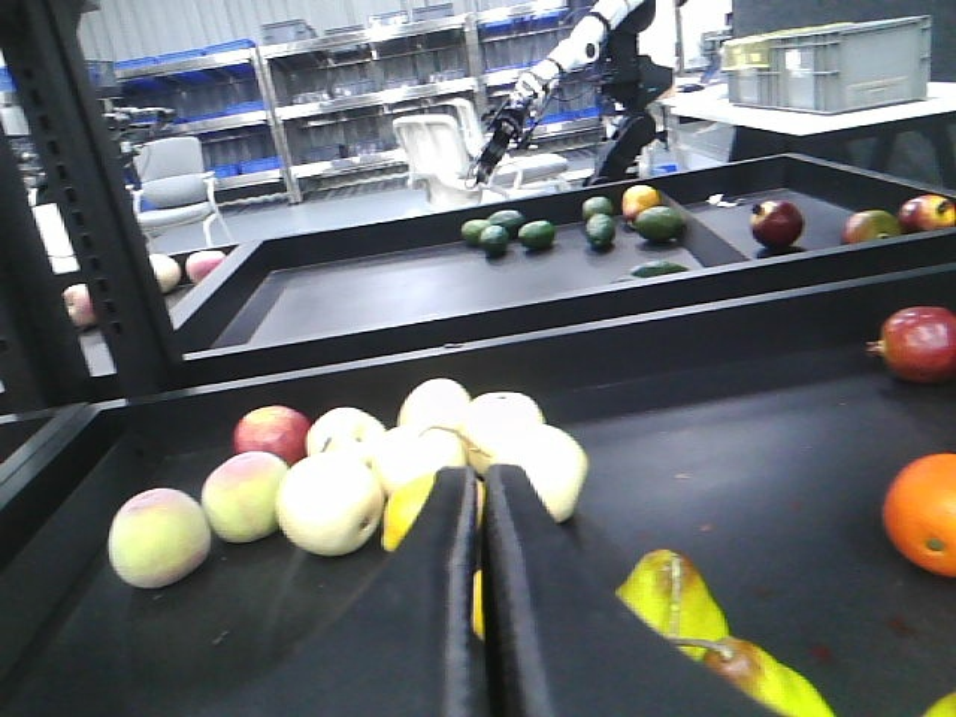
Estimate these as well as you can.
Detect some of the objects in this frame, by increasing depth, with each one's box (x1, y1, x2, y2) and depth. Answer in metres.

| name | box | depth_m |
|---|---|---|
| yellow green banana | [674, 636, 834, 717] | 0.347 |
| yellow green banana | [617, 550, 729, 659] | 0.413 |
| orange | [883, 453, 956, 577] | 0.480 |
| red apple | [233, 405, 311, 466] | 0.733 |
| red apple | [898, 194, 956, 233] | 1.058 |
| green avocado | [629, 260, 689, 278] | 1.070 |
| red apple | [750, 200, 804, 249] | 1.176 |
| green avocado | [632, 205, 686, 243] | 1.338 |
| green avocado | [584, 214, 615, 249] | 1.375 |
| green avocado | [518, 220, 556, 251] | 1.430 |
| green avocado | [478, 224, 511, 257] | 1.443 |
| green avocado | [487, 209, 527, 239] | 1.535 |
| red apple | [185, 249, 226, 284] | 1.543 |
| gray plastic crate | [723, 16, 932, 114] | 2.022 |

